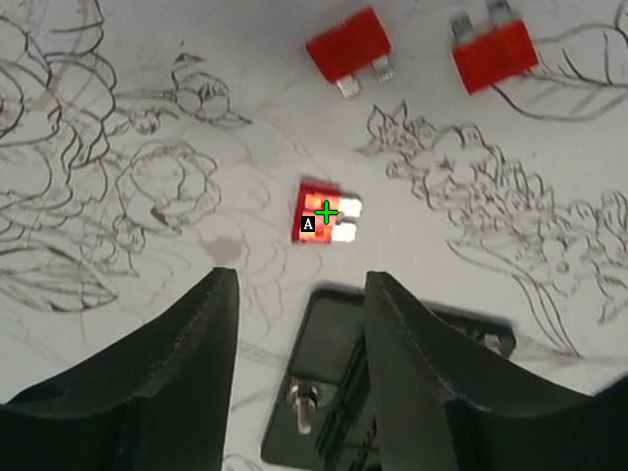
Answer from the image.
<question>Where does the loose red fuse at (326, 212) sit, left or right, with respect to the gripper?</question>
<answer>Right</answer>
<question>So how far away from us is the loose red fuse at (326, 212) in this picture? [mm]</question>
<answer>178 mm</answer>
